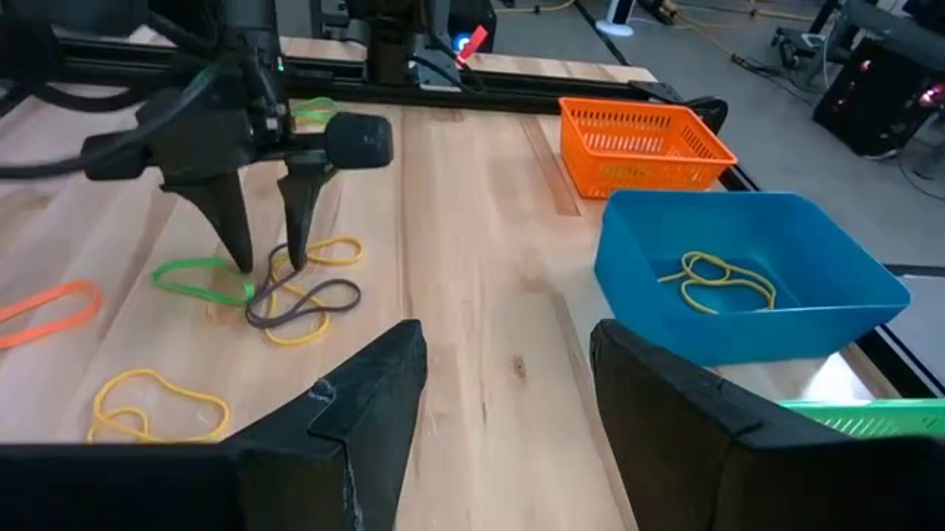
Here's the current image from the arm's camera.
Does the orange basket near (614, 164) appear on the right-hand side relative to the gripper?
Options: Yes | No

Yes

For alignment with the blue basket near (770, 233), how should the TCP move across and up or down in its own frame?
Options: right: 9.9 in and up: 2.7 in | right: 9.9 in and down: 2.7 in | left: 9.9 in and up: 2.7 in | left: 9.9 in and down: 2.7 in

right: 9.9 in and down: 2.7 in

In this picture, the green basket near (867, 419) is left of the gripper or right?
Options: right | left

right

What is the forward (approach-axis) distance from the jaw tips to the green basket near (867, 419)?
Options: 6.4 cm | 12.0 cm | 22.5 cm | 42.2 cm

12.0 cm

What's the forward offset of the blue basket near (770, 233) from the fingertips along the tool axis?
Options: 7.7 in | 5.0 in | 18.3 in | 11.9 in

11.9 in

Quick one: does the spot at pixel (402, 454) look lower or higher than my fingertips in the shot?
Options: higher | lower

lower

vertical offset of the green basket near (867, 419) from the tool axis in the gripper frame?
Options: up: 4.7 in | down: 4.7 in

down: 4.7 in

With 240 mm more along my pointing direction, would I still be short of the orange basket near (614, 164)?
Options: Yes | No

Yes

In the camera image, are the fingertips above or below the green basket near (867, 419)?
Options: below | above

above

